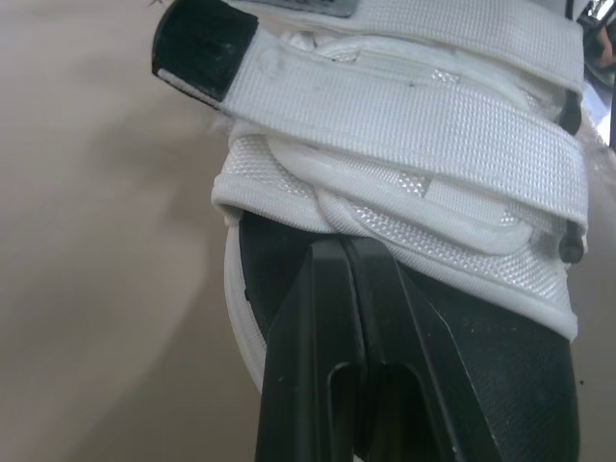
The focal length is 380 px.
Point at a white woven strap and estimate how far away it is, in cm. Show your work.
Position in the image: (454, 134)
Endpoints: (239, 70), (585, 174)
Size in pixels = sqrt((585 - 239)^2 + (174 - 70)^2) = 361 px
Actual size: about 8.9 cm
Depth = focal length * actual size / size in pixels = 380 * 8.9 / 361 = 9.4 cm
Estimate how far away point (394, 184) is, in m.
0.09
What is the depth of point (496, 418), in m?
0.08
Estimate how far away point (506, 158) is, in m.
0.09
